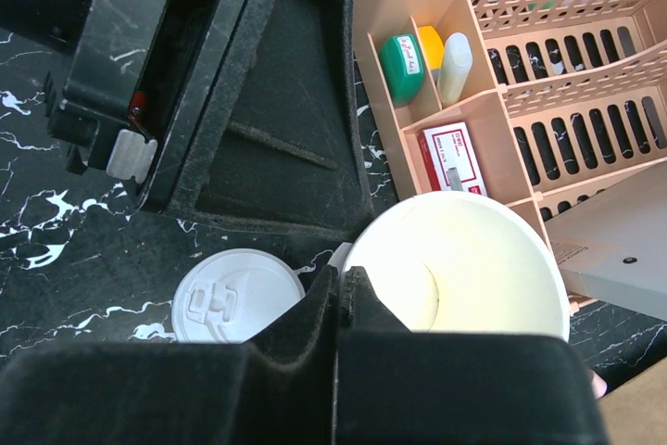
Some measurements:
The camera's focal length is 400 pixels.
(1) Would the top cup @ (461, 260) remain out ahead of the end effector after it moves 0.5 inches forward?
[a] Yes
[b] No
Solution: a
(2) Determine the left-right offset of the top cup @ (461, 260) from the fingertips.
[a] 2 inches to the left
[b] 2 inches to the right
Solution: b
